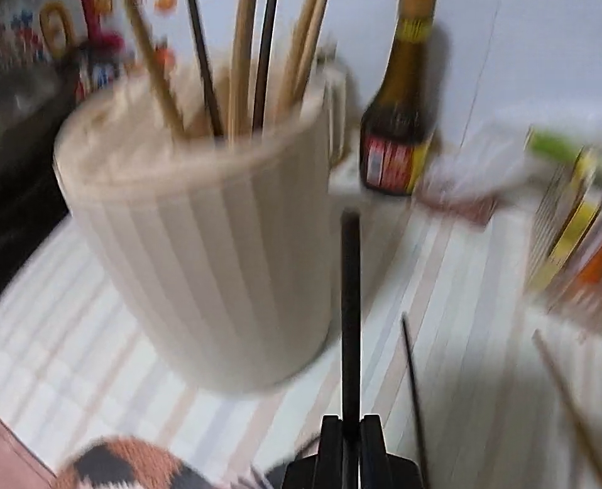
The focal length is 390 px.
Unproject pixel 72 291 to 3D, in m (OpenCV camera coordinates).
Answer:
(-0.258, 0.038, 0.376)

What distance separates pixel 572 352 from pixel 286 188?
31.9 cm

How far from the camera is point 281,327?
24.2 cm

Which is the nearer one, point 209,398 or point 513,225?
point 209,398

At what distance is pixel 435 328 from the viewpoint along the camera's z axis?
1.062 feet

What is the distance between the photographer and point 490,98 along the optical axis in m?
0.368

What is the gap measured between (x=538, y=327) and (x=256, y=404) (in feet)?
0.905

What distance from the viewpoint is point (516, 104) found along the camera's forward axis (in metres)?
0.354

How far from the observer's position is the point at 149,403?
0.941ft

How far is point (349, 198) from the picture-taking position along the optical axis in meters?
0.444

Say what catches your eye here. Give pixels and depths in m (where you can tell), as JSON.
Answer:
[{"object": "dark sauce bottle", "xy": [398, 106], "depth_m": 0.362}, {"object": "black chopstick", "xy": [351, 307]}, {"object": "cream ribbed holder", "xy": [200, 251], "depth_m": 0.170}]

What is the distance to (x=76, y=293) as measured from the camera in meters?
0.373

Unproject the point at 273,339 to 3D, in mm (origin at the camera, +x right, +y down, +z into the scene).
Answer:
(-19, 61, 245)

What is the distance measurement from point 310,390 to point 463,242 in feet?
0.760

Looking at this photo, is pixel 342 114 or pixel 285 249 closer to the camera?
pixel 285 249

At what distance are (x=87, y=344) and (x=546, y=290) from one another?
0.452m

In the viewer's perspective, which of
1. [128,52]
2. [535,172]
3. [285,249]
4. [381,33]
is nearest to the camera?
[285,249]

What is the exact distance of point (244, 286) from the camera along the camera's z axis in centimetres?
19.7
